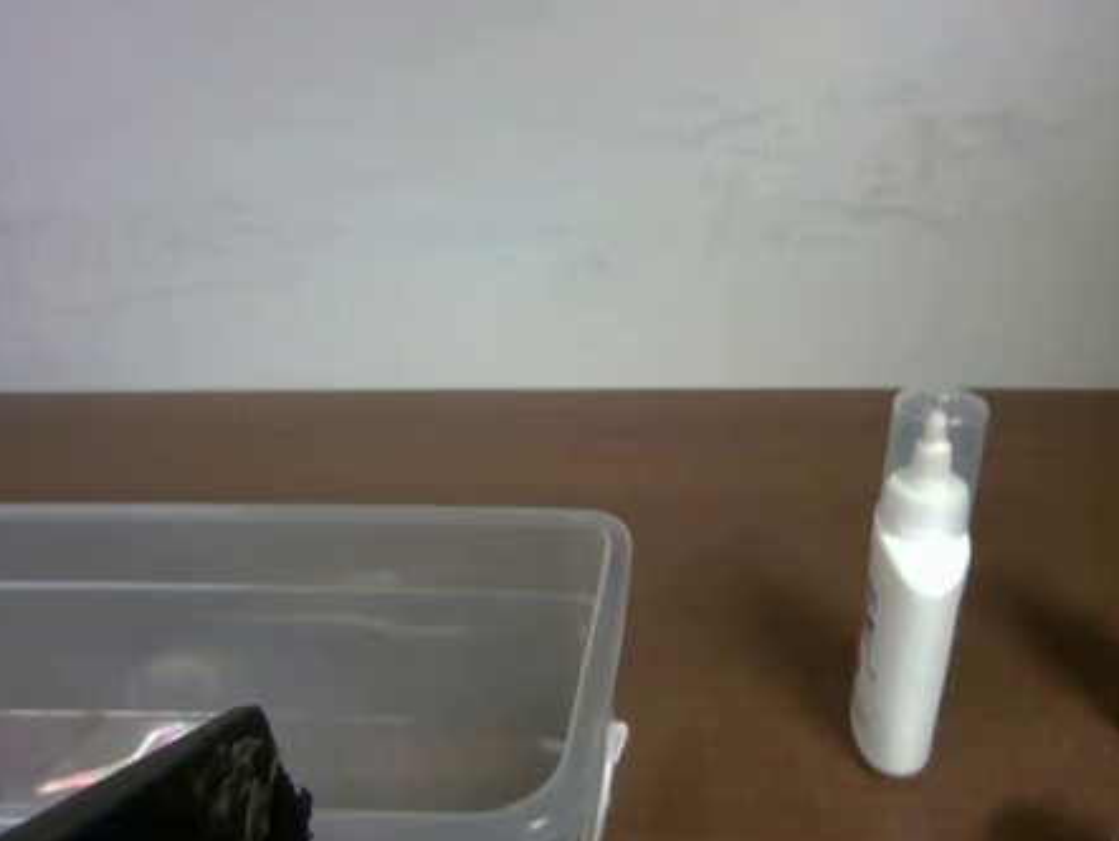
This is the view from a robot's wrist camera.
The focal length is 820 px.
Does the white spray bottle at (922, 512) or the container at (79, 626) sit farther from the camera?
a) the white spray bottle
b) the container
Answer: b
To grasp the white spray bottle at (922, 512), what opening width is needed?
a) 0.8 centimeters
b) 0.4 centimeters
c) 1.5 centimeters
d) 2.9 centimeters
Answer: d
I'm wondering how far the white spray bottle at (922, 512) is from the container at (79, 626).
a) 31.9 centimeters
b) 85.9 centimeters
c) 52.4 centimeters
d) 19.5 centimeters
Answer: a
